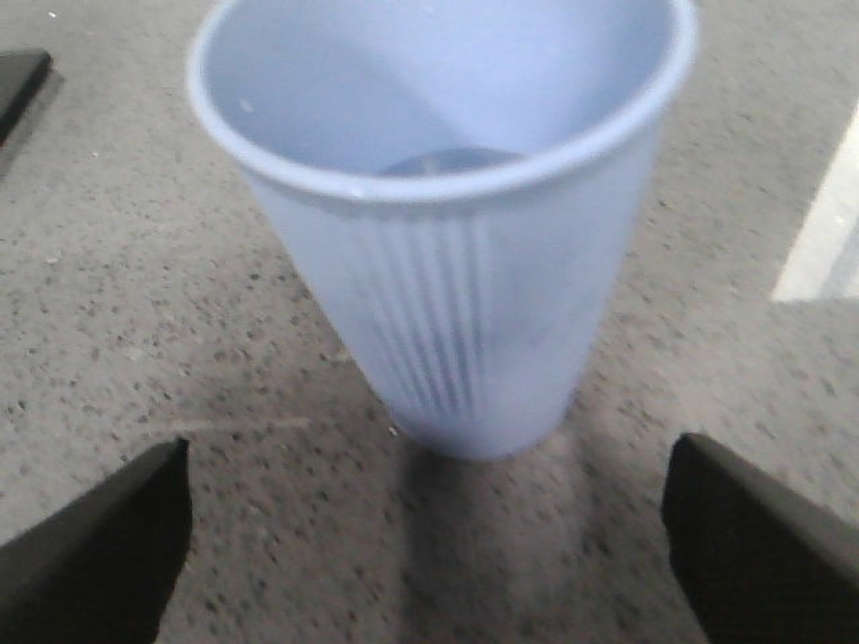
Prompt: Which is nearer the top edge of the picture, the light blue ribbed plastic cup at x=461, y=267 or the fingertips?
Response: the light blue ribbed plastic cup at x=461, y=267

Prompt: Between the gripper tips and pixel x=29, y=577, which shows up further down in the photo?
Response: pixel x=29, y=577

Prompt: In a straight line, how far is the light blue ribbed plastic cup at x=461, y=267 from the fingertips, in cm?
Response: 4.3 centimeters

